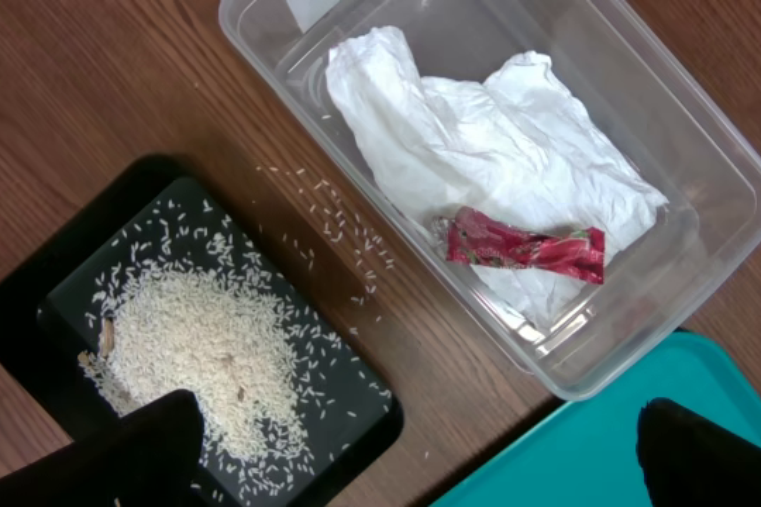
how far till the fingertips are even with the black tray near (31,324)
Answer in a sentence. Answer: It's 221 mm.
Camera view: the black tray left or right of the gripper? Tell me briefly. Answer: Left, no doubt.
